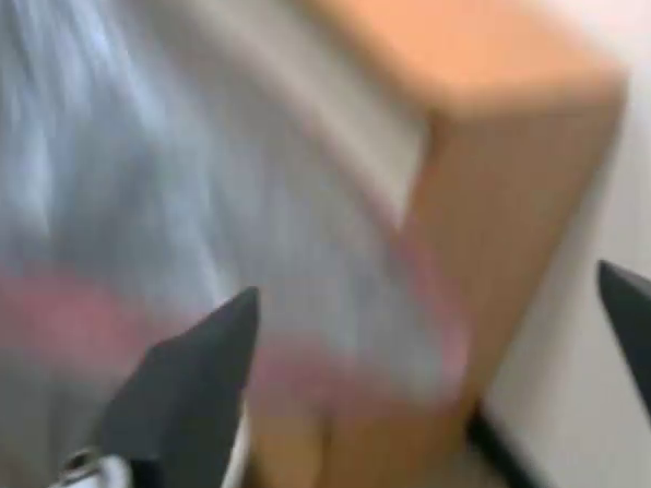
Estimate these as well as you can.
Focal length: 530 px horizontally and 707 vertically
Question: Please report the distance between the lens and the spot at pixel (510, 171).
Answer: 17 inches or so.

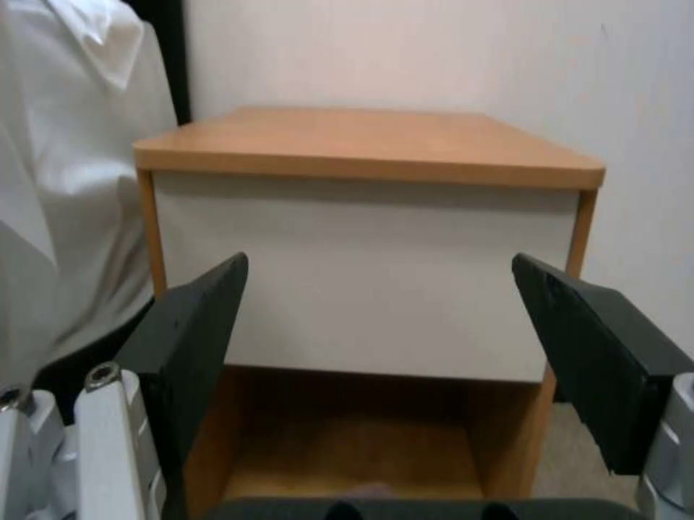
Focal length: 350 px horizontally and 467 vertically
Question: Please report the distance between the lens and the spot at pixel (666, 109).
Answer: 23 inches or so.

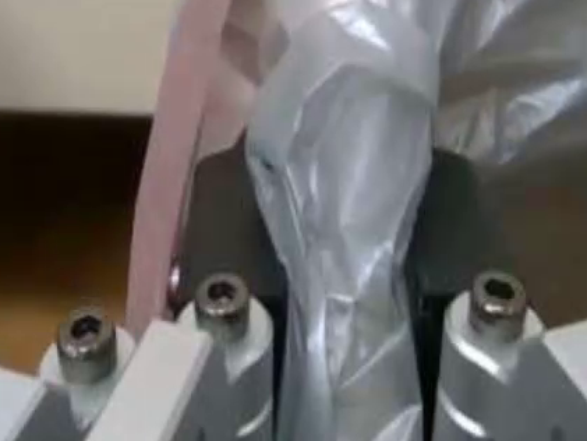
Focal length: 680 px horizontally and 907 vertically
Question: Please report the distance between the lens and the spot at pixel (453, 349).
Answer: 4 inches or so.

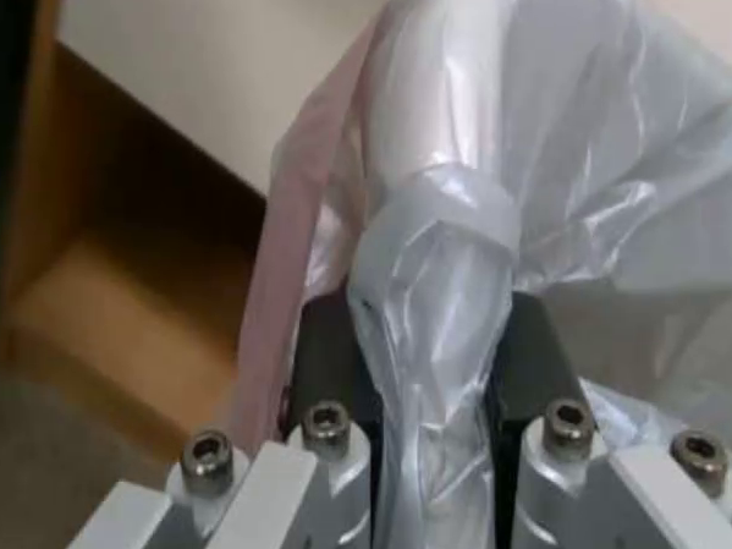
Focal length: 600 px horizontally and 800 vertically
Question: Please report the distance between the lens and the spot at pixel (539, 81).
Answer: 5 inches or so.

